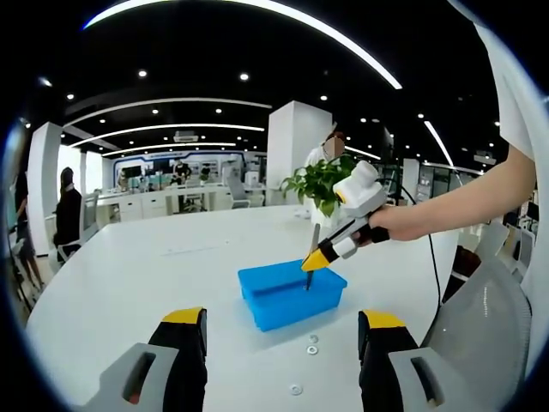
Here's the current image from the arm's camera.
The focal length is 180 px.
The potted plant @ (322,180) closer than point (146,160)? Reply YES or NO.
YES
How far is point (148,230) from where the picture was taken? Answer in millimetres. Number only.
660
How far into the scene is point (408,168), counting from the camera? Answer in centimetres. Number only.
459.4
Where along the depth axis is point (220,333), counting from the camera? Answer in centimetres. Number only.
22.9
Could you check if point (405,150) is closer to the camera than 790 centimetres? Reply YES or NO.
YES
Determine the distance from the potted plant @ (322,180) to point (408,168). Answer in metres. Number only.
5.679
